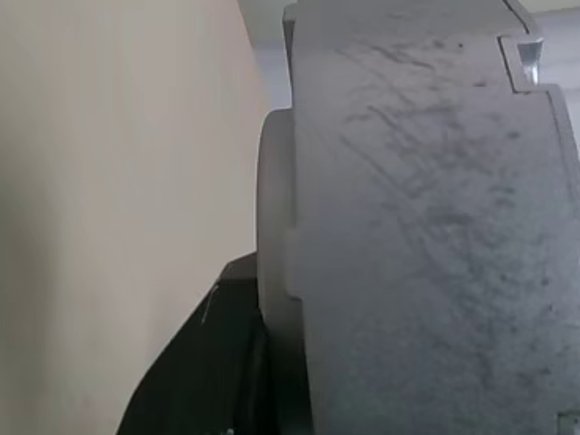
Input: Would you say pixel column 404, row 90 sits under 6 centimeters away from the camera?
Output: Nope
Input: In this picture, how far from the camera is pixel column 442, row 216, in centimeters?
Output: Approximately 6.7 centimeters
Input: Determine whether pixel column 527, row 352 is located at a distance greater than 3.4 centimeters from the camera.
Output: Yep
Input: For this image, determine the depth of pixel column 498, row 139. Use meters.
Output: Approximately 0.070 meters
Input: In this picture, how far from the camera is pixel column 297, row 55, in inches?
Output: Approximately 3.2 inches
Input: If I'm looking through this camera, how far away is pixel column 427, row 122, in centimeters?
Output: Approximately 7.2 centimeters
